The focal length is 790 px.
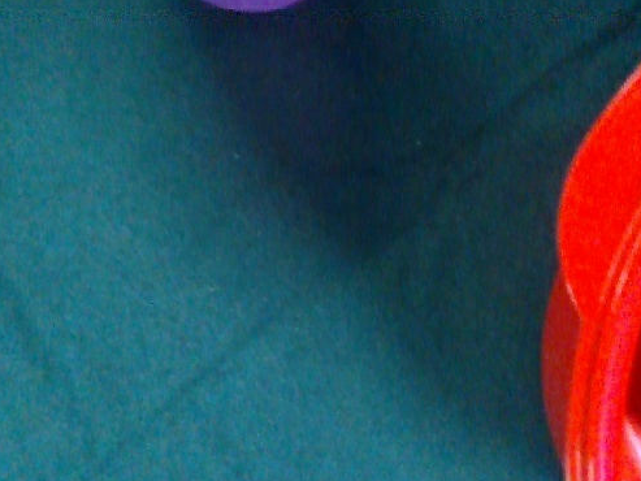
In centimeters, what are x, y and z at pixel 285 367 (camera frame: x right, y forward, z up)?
(-1.0, 22.3, -3.6)

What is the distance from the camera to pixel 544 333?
22.0 cm

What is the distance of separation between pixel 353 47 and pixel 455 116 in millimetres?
35

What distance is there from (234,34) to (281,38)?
13 millimetres

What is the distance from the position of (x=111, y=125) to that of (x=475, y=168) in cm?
10.3

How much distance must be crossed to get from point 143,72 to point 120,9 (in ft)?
0.06

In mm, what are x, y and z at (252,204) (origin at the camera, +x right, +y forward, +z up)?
(-19, 222, 10)

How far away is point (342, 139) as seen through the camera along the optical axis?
0.722 ft

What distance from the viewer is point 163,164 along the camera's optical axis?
0.22m

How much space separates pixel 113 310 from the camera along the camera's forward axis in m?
0.23

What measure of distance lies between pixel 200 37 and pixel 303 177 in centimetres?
4.9

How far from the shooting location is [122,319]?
22.5 cm

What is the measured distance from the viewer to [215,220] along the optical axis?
222 millimetres

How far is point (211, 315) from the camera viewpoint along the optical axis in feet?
0.73

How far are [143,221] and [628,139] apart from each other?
13.3cm

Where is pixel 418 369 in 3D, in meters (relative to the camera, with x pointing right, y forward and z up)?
(0.027, 0.221, -0.036)

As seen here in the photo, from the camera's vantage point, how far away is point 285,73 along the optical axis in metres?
0.22

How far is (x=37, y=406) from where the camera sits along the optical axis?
0.742ft
